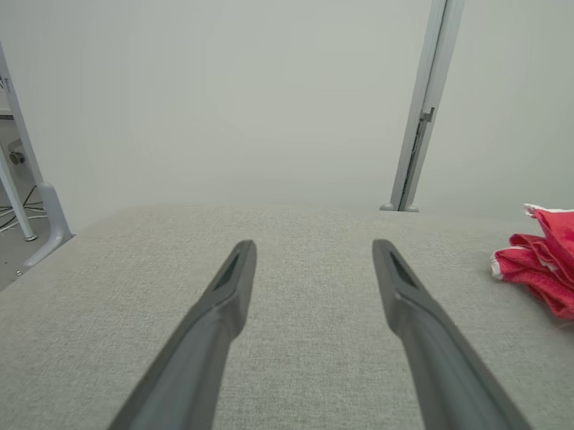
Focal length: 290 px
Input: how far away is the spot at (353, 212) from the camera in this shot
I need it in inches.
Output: 18.2
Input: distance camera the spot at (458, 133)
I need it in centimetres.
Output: 70.9
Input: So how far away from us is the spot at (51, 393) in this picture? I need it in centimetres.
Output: 20.1
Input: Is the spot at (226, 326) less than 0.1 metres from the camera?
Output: yep
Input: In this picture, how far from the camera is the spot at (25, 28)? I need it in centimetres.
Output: 70.0
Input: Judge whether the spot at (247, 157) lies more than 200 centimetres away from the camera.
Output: nope
